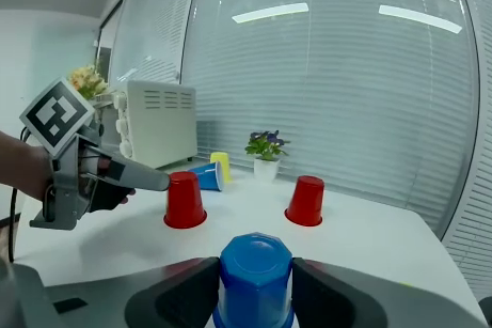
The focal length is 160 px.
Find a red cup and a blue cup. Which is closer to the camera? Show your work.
Red cup: at (186, 212), depth ~ 23.0 cm
Blue cup: at (209, 175), depth ~ 35.0 cm
Comparison: 23.0 < 35.0
Closer to the camera: red cup
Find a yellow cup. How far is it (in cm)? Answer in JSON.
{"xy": [217, 156], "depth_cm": 42.4}
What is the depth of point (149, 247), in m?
0.19
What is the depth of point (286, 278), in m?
0.09
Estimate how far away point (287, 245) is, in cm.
22.3
